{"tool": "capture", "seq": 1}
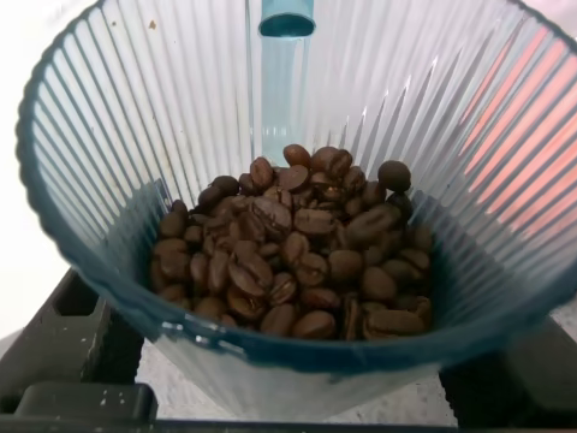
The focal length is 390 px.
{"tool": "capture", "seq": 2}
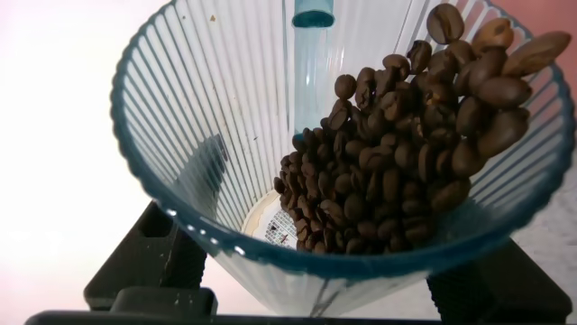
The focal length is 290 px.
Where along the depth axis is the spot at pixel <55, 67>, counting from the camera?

25.1 cm

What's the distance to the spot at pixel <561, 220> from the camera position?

16.9 cm

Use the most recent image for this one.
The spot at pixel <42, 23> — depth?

24.2 cm

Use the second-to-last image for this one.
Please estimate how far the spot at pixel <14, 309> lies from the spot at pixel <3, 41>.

39.3 cm

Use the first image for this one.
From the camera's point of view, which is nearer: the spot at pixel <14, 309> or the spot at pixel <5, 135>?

the spot at pixel <5, 135>

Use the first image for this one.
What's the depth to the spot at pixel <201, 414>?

30.2 cm

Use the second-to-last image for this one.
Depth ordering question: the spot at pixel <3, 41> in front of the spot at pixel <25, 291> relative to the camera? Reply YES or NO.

YES

